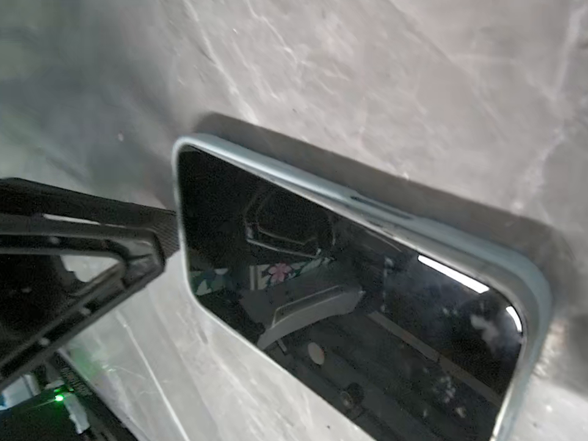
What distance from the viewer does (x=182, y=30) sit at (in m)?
0.18

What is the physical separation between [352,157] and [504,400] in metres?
0.08

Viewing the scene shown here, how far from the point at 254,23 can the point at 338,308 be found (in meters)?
0.09

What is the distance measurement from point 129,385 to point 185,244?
19.5 centimetres

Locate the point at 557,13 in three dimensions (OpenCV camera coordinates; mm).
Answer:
(56, -42, 83)

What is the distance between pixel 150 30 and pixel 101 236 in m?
0.08

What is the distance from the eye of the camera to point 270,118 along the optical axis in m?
0.15

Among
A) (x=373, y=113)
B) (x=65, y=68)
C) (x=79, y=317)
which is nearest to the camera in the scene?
(x=373, y=113)

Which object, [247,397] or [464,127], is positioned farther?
[247,397]

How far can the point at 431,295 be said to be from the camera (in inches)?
4.32

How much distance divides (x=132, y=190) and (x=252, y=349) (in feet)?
0.34

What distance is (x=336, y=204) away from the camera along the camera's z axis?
131 mm

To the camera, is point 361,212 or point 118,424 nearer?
point 361,212

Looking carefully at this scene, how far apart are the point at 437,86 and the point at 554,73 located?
29 mm

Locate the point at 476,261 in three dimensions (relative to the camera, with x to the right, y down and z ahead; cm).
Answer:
(4.8, 1.0, 10.0)

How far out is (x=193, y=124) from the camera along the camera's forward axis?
18.7cm

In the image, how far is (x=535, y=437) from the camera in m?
0.10

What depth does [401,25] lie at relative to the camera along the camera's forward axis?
0.11 meters

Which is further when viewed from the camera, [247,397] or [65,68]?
[65,68]

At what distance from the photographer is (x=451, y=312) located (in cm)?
10.6

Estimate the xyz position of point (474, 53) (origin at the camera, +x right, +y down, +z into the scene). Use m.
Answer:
(0.044, -0.038, 0.097)

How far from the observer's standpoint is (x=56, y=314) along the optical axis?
0.17m

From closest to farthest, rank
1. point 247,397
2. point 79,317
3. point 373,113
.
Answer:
point 373,113, point 79,317, point 247,397
